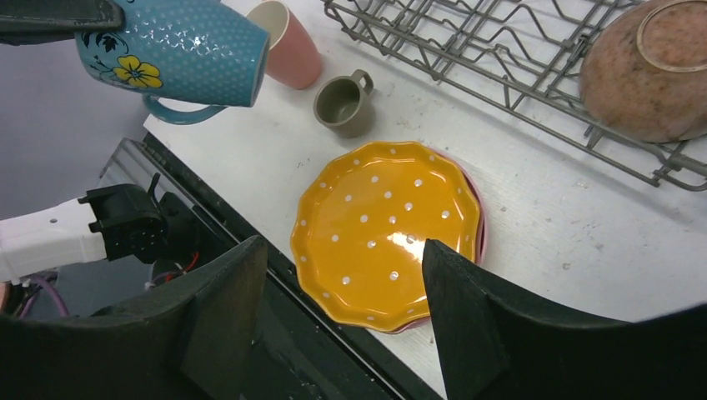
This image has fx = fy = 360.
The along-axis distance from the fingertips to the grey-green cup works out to 26.0 cm.
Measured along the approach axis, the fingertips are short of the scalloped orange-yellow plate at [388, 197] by 16.7 cm.
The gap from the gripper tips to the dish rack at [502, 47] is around 35.0 cm.
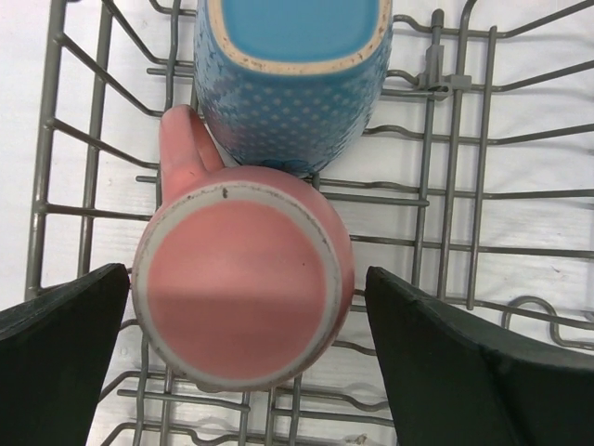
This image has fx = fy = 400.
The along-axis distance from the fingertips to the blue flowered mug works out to 2.1 cm.
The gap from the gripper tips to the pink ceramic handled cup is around 4.4 cm.
